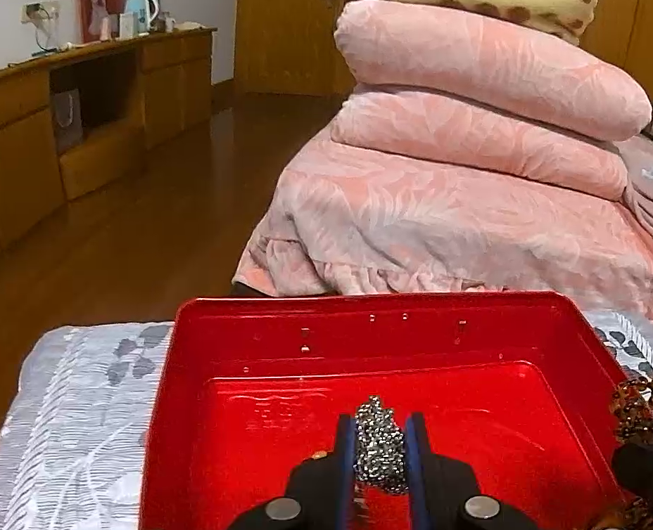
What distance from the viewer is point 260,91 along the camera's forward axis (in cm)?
365.7

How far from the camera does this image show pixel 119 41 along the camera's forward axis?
5.141ft

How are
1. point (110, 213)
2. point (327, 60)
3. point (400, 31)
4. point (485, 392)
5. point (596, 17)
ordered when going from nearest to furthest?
point (485, 392) < point (400, 31) < point (110, 213) < point (596, 17) < point (327, 60)

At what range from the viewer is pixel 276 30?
334.4 centimetres

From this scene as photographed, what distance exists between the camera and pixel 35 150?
1.290 meters

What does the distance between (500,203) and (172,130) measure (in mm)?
2019

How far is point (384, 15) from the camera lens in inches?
28.01

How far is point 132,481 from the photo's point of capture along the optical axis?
20.4 centimetres

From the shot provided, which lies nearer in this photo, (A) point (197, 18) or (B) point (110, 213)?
(B) point (110, 213)

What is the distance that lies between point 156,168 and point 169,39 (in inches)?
28.44

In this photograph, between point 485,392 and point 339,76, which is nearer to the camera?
point 485,392

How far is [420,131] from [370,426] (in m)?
0.748

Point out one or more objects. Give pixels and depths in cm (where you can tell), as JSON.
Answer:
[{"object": "wooden sideboard", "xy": [15, 151]}, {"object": "bunched silver chain", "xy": [380, 448]}, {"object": "red tray", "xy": [380, 320], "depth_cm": 26.0}]

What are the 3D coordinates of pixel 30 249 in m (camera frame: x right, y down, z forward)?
(-1.062, -0.086, 1.283)

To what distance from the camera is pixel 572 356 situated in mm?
248

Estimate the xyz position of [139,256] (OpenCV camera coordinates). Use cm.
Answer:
(-60.0, -3.8, 129.7)

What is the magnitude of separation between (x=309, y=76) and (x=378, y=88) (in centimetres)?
295.0

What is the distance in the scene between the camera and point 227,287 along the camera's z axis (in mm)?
1196
